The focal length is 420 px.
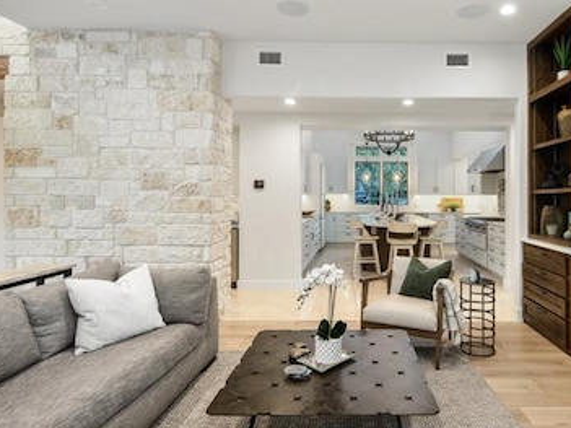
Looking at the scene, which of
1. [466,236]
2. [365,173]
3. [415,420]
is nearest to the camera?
[415,420]

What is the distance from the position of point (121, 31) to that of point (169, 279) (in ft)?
8.95

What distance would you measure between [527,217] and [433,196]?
646cm

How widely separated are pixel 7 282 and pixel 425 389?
253 centimetres

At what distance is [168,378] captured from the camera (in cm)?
259

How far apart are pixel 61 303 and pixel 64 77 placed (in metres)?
2.77

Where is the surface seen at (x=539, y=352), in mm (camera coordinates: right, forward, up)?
(2116, 3320, -1147)

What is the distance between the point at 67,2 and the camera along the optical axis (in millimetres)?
3771

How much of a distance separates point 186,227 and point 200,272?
1313 mm

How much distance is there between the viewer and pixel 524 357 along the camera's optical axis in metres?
3.24

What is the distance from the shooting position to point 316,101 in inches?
189

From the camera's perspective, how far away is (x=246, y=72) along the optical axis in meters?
4.47

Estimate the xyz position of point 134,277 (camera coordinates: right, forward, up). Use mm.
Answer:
(-959, 2866, -408)

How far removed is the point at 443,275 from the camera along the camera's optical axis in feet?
11.2

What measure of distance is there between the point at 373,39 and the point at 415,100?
771 mm

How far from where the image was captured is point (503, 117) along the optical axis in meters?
5.18

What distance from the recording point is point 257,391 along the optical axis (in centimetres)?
204

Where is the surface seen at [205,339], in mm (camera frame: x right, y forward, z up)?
(-557, 3165, -907)

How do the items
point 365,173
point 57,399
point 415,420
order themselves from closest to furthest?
point 57,399 < point 415,420 < point 365,173

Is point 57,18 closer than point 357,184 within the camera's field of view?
Yes

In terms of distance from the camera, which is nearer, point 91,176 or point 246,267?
point 91,176

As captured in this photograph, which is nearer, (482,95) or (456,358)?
(456,358)

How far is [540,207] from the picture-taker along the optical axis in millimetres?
4109
